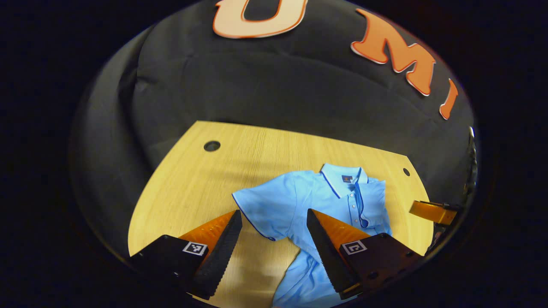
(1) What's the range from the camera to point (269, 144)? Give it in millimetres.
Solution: around 424 millimetres
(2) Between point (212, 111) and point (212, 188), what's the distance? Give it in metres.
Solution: around 0.351 metres
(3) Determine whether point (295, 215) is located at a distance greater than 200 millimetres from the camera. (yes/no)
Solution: yes
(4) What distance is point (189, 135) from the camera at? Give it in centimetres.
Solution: around 42.6 centimetres
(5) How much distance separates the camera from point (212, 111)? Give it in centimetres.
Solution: around 46.9 centimetres
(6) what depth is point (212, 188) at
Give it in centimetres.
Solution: around 29.4 centimetres
